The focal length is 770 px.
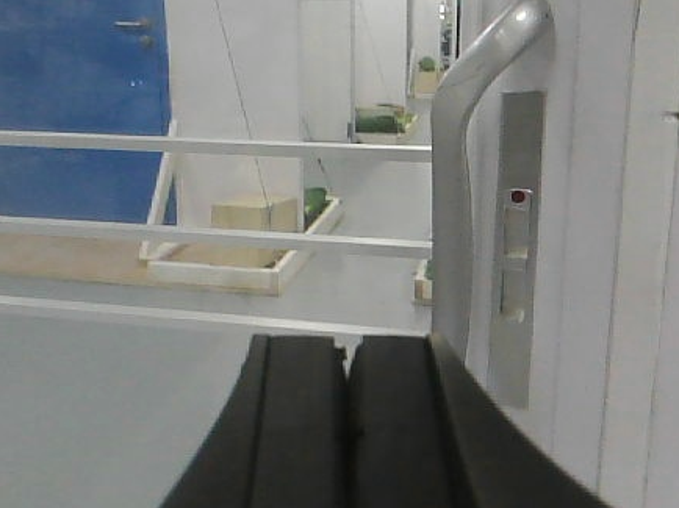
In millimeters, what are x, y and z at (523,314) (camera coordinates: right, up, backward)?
(123, -41, -526)

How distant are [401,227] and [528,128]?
4.31 inches

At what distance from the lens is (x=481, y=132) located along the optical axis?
49.0cm

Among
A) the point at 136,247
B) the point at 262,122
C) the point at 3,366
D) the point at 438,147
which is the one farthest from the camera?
the point at 3,366

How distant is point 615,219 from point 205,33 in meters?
0.305

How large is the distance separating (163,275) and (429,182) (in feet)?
0.698

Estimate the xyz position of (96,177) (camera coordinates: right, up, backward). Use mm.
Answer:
(-180, 57, -570)

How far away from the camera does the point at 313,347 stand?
116 millimetres

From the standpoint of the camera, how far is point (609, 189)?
0.496 meters

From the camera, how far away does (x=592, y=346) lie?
0.527 metres

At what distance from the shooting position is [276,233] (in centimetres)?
55.0

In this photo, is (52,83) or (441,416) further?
(52,83)

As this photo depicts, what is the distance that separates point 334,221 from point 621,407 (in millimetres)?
235

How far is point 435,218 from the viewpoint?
464 mm

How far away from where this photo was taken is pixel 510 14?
1.435 ft

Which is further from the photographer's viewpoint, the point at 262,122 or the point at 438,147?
the point at 262,122

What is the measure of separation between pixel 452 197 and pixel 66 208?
30.2 cm

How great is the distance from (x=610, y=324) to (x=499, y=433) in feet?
1.502

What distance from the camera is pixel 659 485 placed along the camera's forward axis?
558mm

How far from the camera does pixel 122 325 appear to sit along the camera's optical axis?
0.606 metres

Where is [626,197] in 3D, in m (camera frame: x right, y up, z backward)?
(0.185, 0.037, -0.497)

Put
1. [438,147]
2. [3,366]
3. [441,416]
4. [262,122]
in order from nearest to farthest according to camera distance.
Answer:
[441,416] < [438,147] < [262,122] < [3,366]
